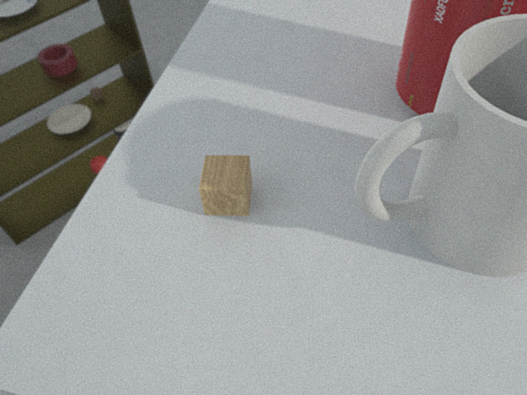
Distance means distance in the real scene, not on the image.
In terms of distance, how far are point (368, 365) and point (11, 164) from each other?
1.727m

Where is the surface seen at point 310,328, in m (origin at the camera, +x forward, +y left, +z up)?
(0.217, -0.022, -0.060)

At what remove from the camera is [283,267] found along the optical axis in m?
0.237

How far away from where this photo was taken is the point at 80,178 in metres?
1.910

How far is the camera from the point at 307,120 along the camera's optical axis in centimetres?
30.2

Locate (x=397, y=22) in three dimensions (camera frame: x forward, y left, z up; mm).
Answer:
(363, -102, 133)

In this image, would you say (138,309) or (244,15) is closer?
(138,309)

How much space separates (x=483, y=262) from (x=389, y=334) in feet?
0.181

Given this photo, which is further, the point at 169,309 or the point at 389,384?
the point at 169,309

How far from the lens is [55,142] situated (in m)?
1.711

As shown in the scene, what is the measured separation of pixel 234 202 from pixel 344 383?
4.02 inches

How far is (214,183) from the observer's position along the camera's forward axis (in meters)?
0.242

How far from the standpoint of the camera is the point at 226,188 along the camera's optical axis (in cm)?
24.0

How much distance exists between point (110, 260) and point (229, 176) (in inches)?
2.94

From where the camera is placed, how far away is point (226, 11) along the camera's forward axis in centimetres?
38.6

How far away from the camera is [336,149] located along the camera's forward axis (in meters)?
0.285

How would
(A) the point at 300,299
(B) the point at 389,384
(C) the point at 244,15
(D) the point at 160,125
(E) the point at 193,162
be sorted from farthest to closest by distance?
(C) the point at 244,15
(D) the point at 160,125
(E) the point at 193,162
(A) the point at 300,299
(B) the point at 389,384

